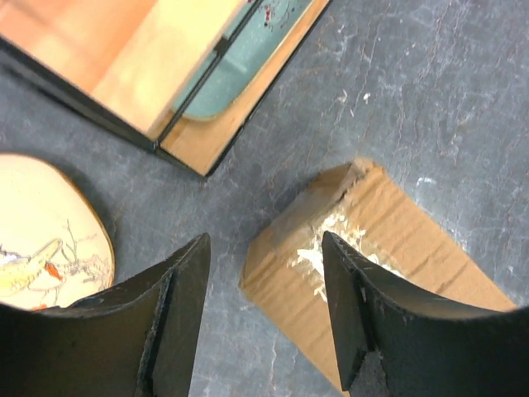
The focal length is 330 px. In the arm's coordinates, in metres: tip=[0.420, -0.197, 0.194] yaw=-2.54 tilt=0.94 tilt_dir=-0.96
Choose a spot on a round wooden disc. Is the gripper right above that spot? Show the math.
Round wooden disc: at (55, 247)
Where the gripper would land: (270, 228)
Offset right in the picture ≈ -0.212 m
Offset up in the picture ≈ -0.018 m
Picture right, in the arm's axes = (cos(yaw), sin(yaw)) = (cos(-2.54), sin(-2.54)) = (-0.824, -0.566)
Picture up, in the arm's axes = (-sin(yaw), cos(yaw)) = (0.566, -0.824)
Move = offset right × picture right + offset up × picture up = -0.212 × (-0.824, -0.566) + (-0.018) × (0.566, -0.824) = (0.164, 0.135) m
Goal = tip + move = (0.420, -0.197) + (0.164, 0.135) = (0.584, -0.062) m
Distance to move = √(0.164² + 0.135²) = 0.212 m
Lined up (within 0.02 m)? 0.212 ≥ 0.02, so no
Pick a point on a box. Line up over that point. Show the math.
Box: at (353, 200)
Where the gripper would land: (270, 228)
Offset right in the picture ≈ 0.051 m
Offset up in the picture ≈ 0.021 m
Picture right, in the arm's axes = (cos(yaw), sin(yaw)) = (cos(-2.54), sin(-2.54)) = (-0.824, -0.566)
Picture up, in the arm's axes = (-sin(yaw), cos(yaw)) = (0.566, -0.824)
Move = offset right × picture right + offset up × picture up = 0.051 × (-0.824, -0.566) + 0.021 × (0.566, -0.824) = (-0.030, -0.046) m
Goal = tip + move = (0.420, -0.197) + (-0.030, -0.046) = (0.390, -0.243) m
Distance to move = √((-0.030)² + (-0.046)²) = 0.055 m
Lined up already (within 0.02 m)? 0.055 ≥ 0.02, so no
